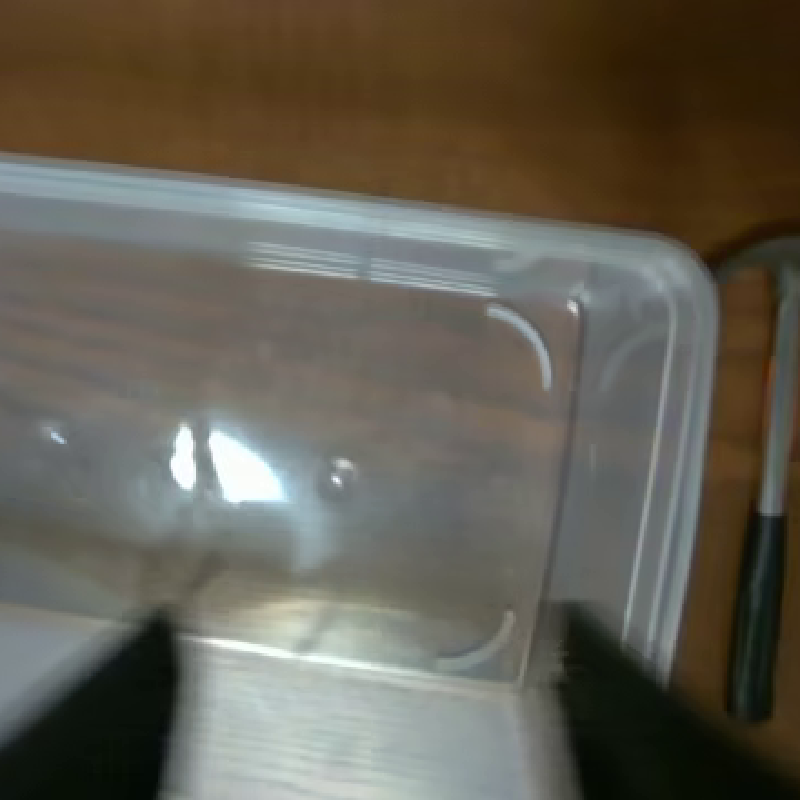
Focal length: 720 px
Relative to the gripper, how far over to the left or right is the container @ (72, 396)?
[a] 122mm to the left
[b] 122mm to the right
a

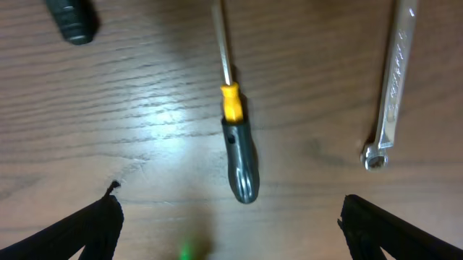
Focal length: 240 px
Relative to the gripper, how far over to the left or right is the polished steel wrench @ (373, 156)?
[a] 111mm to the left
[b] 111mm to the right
b

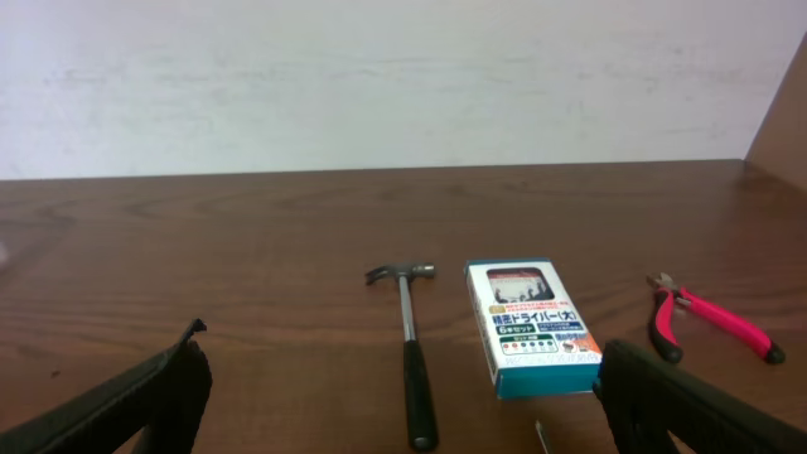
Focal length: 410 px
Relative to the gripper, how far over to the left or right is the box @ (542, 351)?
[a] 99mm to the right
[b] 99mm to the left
a

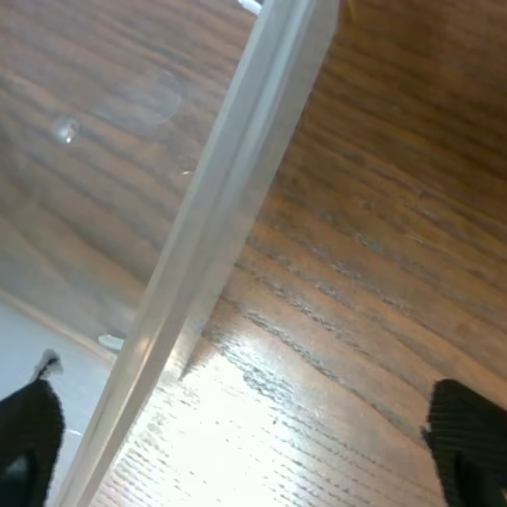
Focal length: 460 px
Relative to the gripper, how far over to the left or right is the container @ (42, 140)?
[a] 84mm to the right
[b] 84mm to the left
b

